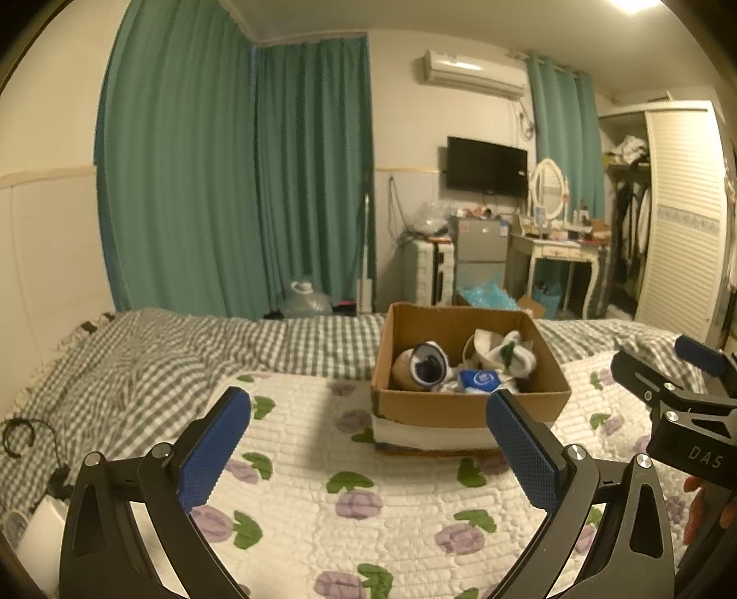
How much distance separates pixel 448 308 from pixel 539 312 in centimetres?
152.2

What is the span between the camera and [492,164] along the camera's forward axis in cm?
186.9

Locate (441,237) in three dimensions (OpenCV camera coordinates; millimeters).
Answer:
(507, -476, 1805)

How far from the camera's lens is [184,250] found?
1.137m

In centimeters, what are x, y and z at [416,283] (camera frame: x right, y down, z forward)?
(34.1, -17.7, 188.0)

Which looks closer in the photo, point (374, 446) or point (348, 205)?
point (374, 446)

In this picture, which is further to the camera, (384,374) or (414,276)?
(414,276)

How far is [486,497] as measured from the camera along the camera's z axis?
0.798 feet

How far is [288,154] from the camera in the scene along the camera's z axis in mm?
1940

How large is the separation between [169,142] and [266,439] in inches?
51.53

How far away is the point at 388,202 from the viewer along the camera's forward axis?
206.8 cm

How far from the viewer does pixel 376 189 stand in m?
2.040

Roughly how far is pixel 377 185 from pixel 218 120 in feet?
4.118

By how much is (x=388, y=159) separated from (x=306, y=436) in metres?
2.098

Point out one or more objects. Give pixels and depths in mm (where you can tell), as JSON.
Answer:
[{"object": "blue tissue pack", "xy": [479, 379], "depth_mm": 310}, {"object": "flowered quilt", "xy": [346, 497], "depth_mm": 262}, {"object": "brown cardboard box", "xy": [469, 406], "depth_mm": 250}, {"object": "black cable", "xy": [18, 437]}, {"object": "grey checked sheet", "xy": [161, 363], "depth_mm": 350}]

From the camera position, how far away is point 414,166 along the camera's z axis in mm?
1961

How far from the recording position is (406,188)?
2021mm

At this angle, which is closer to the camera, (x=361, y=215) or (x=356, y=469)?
(x=356, y=469)
